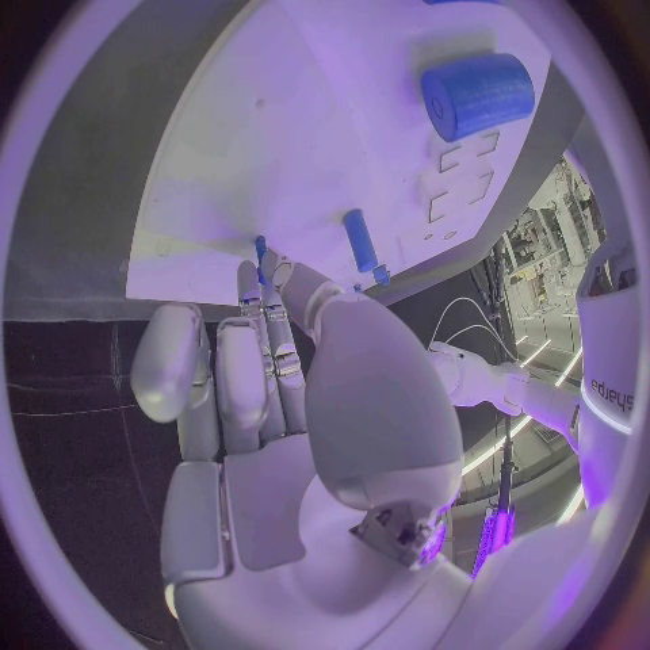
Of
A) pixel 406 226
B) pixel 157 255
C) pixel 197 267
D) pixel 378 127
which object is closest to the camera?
pixel 378 127

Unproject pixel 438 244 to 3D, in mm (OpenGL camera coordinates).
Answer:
(198, 106, -253)

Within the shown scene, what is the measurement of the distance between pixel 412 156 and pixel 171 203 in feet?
0.535

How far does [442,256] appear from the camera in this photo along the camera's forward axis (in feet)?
1.099

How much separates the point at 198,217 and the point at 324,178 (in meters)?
0.088

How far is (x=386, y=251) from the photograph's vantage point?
232 millimetres

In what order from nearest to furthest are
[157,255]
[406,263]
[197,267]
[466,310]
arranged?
[157,255] < [197,267] < [406,263] < [466,310]

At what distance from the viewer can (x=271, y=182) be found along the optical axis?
3.91 inches

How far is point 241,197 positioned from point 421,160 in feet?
0.434

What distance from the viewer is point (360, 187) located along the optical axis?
0.402 feet

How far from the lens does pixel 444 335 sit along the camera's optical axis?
2.192ft

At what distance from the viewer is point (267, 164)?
0.087 meters

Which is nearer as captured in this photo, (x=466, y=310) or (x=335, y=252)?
(x=335, y=252)

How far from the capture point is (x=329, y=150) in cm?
9.0

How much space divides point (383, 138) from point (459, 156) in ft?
0.201

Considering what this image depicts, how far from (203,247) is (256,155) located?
80 millimetres

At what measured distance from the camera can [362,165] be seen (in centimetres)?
10.5

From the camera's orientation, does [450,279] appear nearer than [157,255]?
No

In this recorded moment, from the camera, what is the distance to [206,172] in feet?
0.249

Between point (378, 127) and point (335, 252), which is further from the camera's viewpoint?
point (335, 252)

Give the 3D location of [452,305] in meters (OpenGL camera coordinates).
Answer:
(0.569, 0.064, -0.648)

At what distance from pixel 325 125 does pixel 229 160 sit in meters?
0.053

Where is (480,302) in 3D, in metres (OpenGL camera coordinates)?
(0.685, 0.073, -0.592)
